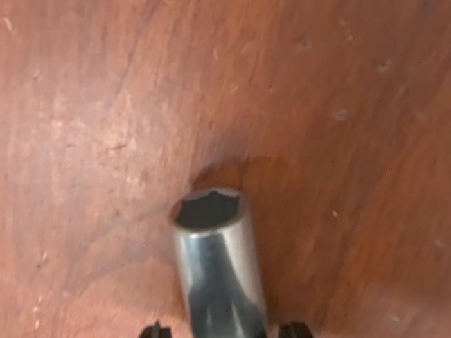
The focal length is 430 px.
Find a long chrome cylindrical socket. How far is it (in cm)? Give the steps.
Pixel: (212, 227)
Endpoints: (190, 319), (265, 306)
Size in the image = √((265 - 190)² + (319 - 306)²) = 76 px
Real size ≈ 1.5 cm
Depth = focal length × real size / size in the image = 430 × 1.5 / 76 = 8.5 cm
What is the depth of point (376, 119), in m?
0.09
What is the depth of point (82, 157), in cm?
9.6
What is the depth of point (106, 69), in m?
0.09
